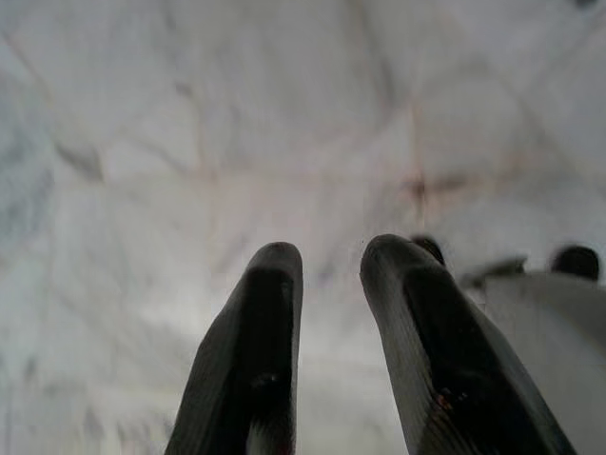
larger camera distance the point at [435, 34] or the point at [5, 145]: The point at [5, 145]
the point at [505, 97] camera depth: 0.648 m
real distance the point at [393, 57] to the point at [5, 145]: 0.833 m
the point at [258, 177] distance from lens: 0.702 m
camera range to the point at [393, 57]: 0.676 m
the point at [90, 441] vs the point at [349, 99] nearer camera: The point at [349, 99]
